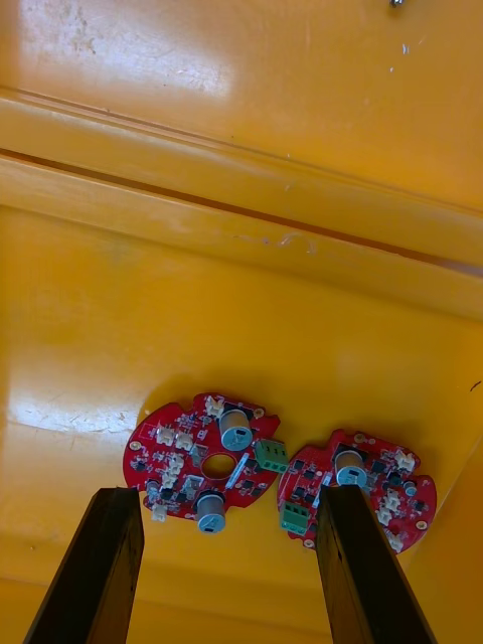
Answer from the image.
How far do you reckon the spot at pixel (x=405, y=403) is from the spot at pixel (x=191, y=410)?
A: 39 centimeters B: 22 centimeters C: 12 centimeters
C
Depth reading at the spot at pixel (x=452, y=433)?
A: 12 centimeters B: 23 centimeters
B
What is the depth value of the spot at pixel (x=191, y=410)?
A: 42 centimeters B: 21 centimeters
B
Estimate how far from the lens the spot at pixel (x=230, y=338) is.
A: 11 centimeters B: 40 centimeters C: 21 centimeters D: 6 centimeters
C
